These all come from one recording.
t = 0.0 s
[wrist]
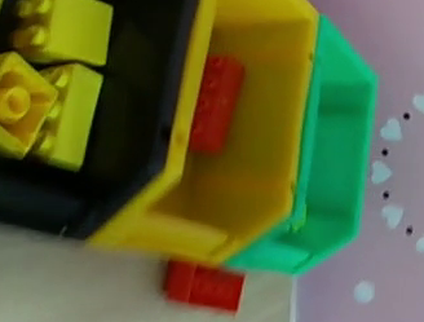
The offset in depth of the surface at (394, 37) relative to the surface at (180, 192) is 15.6 cm.
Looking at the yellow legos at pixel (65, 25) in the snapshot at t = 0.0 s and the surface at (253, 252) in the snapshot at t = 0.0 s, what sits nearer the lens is the yellow legos at pixel (65, 25) in the snapshot at t = 0.0 s.
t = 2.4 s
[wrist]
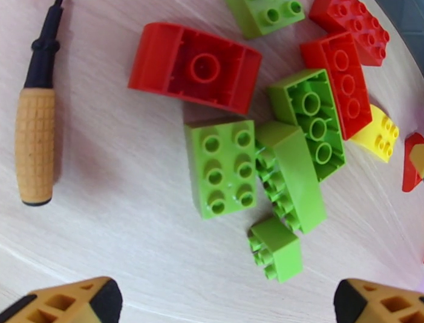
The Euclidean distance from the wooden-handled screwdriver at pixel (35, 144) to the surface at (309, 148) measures 14.5 cm.
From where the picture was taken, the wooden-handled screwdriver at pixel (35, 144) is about 9.2 cm away.
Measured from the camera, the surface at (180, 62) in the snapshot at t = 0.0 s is 25.4 cm away.
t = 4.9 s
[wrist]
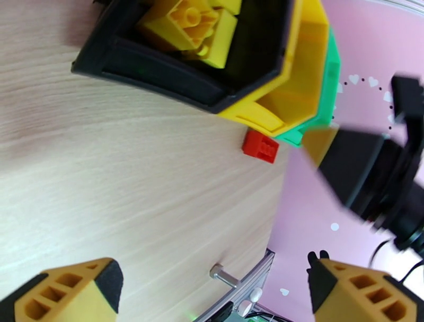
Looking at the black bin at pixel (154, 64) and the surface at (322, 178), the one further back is the surface at (322, 178).
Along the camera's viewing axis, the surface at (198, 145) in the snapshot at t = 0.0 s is 36.3 cm out.
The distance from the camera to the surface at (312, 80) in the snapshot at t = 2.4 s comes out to 13.0 cm.
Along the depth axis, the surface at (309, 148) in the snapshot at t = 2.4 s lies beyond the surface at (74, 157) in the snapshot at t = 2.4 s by 2.3 cm.
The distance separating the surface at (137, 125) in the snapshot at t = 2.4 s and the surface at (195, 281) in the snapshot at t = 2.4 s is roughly 11.3 cm.
